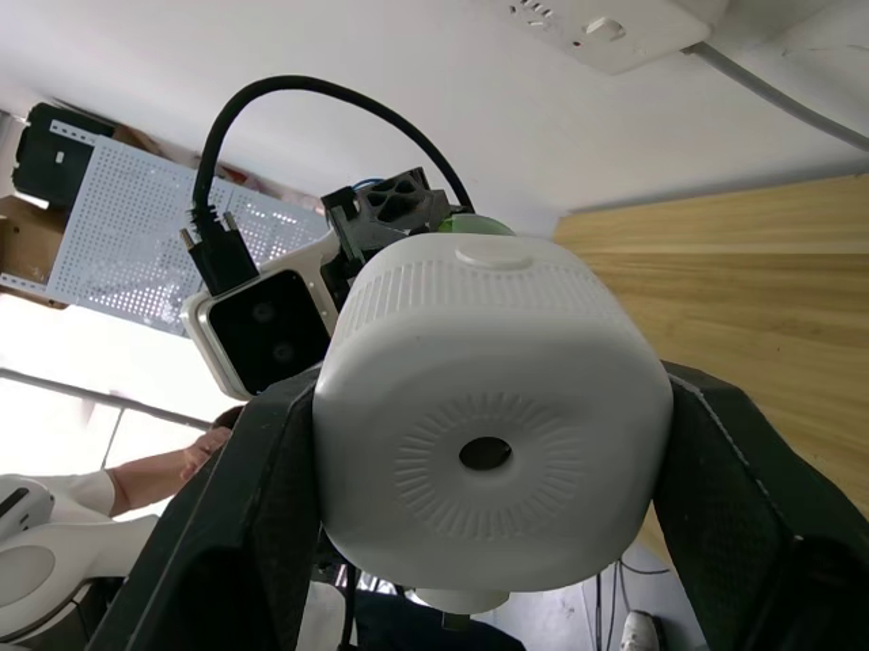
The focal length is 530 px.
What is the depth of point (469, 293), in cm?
8.3
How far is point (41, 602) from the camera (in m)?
0.243
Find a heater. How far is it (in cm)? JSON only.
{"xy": [496, 440], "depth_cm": 8.6}
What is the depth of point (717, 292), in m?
0.427
